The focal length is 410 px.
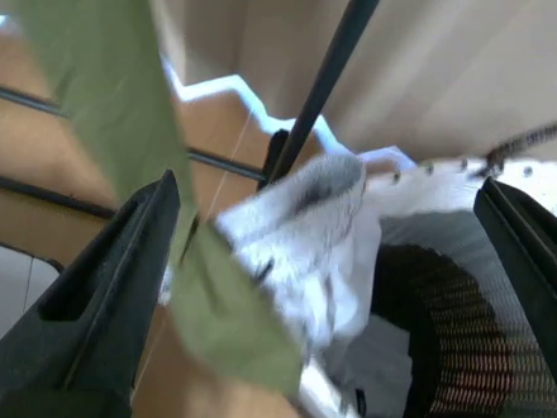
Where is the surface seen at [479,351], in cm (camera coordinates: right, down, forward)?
(36.1, 25.6, 72.6)

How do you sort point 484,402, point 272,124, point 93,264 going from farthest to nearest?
point 272,124, point 484,402, point 93,264

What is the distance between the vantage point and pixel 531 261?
0.128 metres

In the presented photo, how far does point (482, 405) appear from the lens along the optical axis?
66.7cm

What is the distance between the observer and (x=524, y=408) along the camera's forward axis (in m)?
0.604

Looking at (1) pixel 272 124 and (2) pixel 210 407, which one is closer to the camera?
(2) pixel 210 407

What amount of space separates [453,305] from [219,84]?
676 millimetres

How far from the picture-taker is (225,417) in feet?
2.226

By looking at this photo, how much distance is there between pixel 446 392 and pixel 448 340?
0.095 metres

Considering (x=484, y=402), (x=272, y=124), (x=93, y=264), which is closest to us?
(x=93, y=264)

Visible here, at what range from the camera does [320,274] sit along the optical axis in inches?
12.22

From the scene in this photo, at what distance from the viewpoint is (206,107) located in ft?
2.989

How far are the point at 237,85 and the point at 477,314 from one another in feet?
2.246

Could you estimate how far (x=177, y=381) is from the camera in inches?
26.63

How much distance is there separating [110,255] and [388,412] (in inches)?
28.00

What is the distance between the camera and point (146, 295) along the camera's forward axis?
0.137 metres

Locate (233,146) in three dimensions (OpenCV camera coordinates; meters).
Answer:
(-0.095, -0.133, 0.889)

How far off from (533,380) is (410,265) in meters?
0.263

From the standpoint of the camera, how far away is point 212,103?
3.005ft

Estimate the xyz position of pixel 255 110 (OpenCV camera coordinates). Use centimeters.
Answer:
(-5.2, -22.1, 93.7)

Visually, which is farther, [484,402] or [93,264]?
[484,402]

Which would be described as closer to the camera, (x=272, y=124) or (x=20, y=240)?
(x=20, y=240)

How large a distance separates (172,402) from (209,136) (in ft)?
1.683
